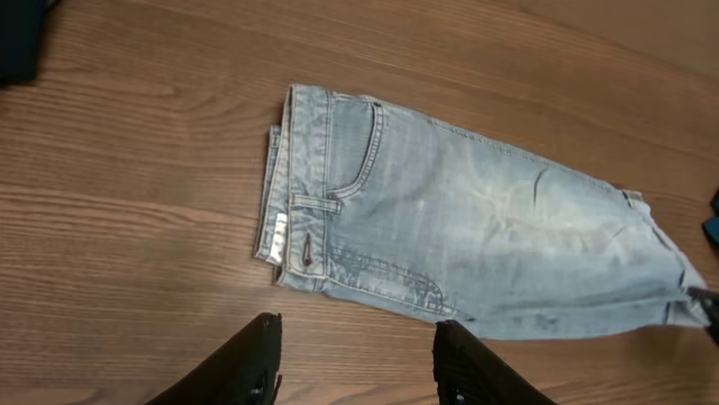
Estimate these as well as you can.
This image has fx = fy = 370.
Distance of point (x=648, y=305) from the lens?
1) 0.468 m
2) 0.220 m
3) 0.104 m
1
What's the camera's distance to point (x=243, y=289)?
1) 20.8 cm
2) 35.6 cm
2
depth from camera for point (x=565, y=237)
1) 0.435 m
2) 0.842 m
1
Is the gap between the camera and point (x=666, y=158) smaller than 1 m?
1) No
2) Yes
2
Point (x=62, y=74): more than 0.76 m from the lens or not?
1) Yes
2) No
2
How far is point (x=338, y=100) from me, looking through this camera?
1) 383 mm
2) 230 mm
1
